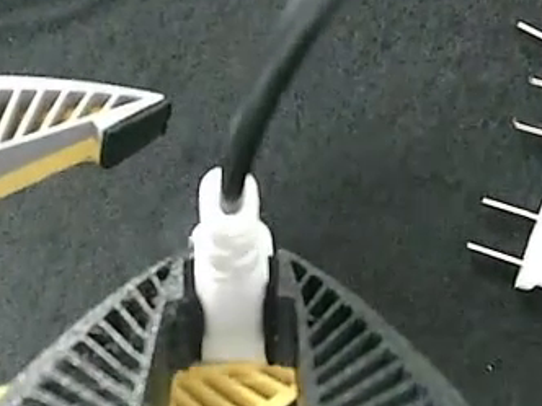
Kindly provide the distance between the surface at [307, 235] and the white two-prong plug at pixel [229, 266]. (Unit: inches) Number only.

3.1

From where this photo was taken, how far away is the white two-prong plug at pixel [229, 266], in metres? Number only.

0.126

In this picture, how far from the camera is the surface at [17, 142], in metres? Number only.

0.149

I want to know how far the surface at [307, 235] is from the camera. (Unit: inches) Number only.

8.0

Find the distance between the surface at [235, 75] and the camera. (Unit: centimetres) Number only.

21.1

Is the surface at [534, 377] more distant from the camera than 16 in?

No

